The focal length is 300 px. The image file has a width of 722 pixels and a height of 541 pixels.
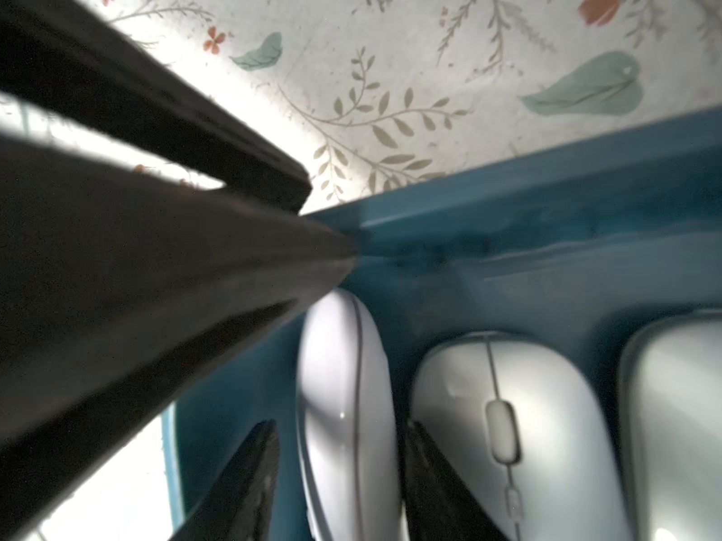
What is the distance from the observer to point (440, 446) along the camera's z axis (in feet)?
0.273

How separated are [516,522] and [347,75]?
14.6 centimetres

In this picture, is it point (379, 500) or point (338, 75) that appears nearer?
point (379, 500)

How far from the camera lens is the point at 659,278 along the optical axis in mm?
96

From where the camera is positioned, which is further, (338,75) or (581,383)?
(338,75)

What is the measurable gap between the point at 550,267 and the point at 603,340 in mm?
26

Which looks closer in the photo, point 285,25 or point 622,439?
point 622,439

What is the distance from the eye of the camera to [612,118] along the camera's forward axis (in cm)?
10.2

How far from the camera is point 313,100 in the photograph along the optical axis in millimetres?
126

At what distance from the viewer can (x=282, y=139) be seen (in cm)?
13.1

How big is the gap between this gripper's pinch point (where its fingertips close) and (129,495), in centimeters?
16.1

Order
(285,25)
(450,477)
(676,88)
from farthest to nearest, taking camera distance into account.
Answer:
(285,25) > (676,88) > (450,477)

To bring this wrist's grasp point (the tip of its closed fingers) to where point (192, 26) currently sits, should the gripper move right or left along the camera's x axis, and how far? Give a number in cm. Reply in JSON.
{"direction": "left", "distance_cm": 7.6}

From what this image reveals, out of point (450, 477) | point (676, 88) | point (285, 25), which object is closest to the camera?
point (450, 477)

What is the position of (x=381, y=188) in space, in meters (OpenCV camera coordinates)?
(0.008, -0.031, 0.121)

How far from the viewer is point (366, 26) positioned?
119mm

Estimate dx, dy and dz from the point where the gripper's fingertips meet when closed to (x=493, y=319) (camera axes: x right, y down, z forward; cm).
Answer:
(5.0, -3.4, 1.2)

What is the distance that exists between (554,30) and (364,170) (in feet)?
0.249

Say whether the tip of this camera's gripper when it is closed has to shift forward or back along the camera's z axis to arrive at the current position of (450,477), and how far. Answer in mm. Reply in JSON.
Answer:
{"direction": "back", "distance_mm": 23}

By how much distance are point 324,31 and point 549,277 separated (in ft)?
0.405

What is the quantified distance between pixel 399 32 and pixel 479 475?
14.0 cm

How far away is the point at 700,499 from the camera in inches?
3.14

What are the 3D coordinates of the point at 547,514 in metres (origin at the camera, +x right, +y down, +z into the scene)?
(0.044, 0.054, 0.076)

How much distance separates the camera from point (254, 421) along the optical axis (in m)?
0.088

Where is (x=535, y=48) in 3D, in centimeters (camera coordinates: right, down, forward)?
(5.9, -7.1, 10.6)

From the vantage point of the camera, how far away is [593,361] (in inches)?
3.95
